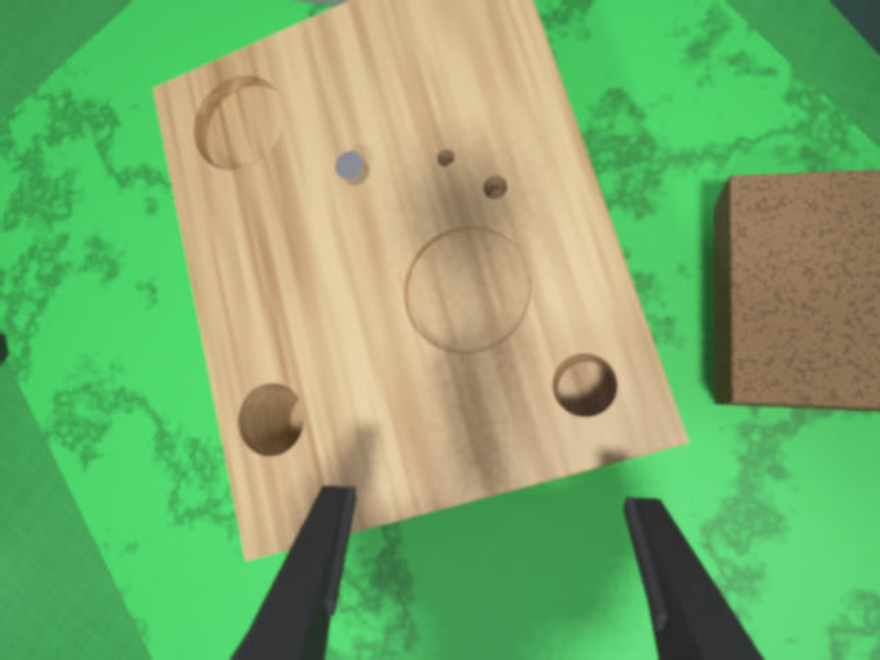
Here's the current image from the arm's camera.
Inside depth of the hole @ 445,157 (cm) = 1 cm
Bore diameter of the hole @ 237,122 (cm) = 4 cm
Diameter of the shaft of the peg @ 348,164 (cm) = 1 cm
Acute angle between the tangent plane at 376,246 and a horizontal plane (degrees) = 0 deg
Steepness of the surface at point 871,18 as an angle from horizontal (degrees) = 90 deg
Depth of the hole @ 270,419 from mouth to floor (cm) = 4 cm
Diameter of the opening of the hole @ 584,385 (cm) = 2 cm
